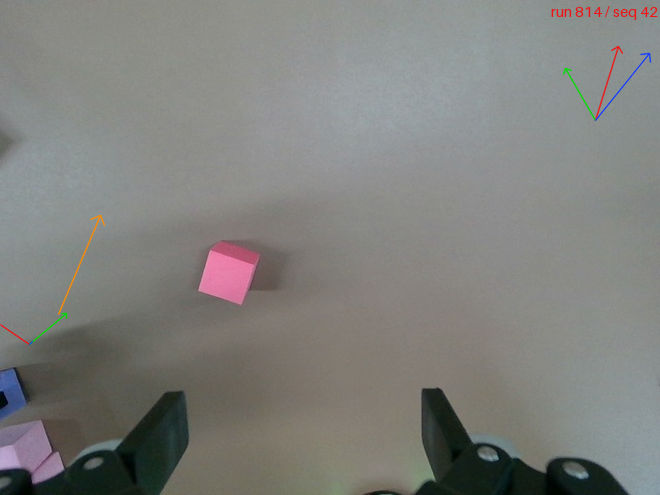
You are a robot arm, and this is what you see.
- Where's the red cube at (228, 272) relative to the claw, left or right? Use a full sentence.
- With respect to the fingers, the red cube at (228, 272) is located on the left.
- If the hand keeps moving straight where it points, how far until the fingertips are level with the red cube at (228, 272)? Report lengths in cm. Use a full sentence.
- The forward distance from the fingertips along the gripper's axis to the red cube at (228, 272) is 35.2 centimeters.
